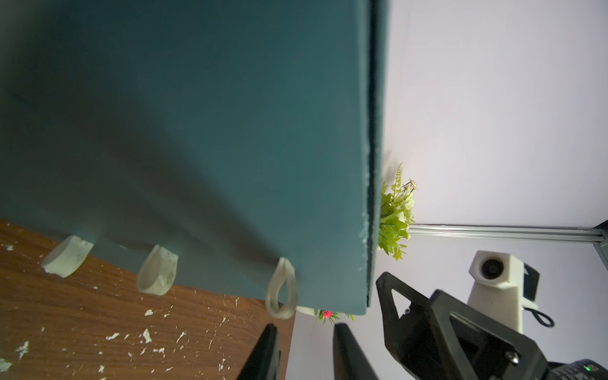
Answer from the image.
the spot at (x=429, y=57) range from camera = 38.5 centimetres
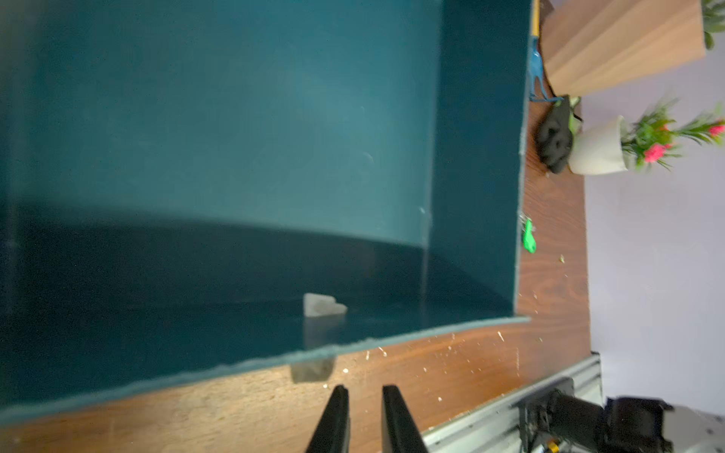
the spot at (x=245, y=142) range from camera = 11.6 centimetres
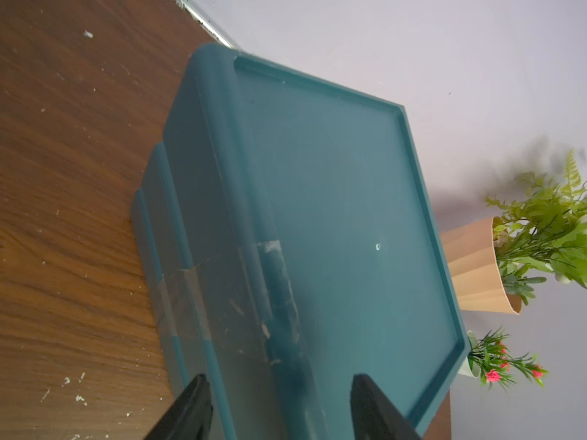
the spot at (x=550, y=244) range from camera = 45.4 centimetres
